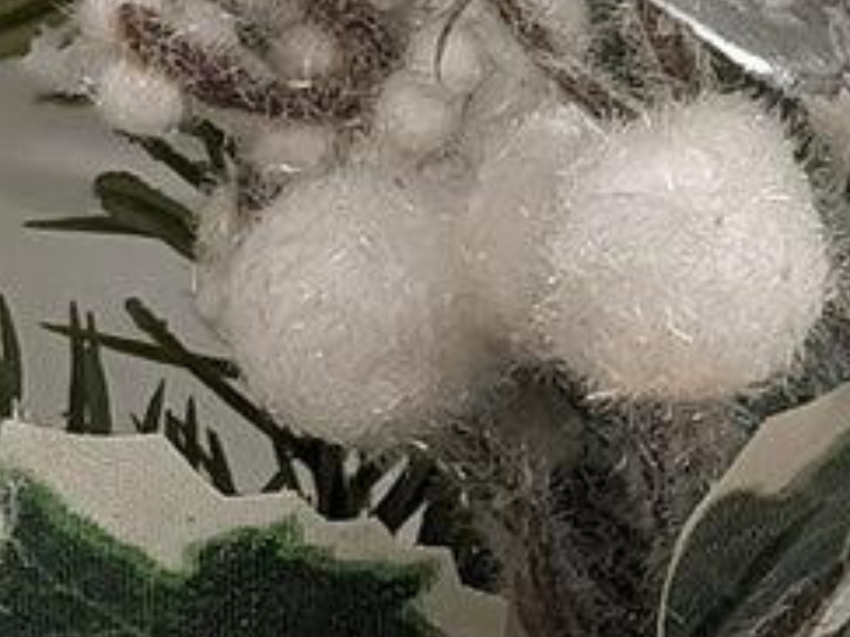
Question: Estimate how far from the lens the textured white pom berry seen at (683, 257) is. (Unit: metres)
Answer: Roughly 0.355 metres.

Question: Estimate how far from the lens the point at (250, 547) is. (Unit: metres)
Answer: Roughly 0.389 metres.

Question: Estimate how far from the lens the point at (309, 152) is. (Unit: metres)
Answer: Roughly 0.385 metres.

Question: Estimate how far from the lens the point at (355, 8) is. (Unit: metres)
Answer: Roughly 0.383 metres.

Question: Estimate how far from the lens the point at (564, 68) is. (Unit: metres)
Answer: Roughly 0.380 metres.

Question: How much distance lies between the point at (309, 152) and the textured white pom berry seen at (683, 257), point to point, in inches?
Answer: Roughly 1.7 inches in a straight line.

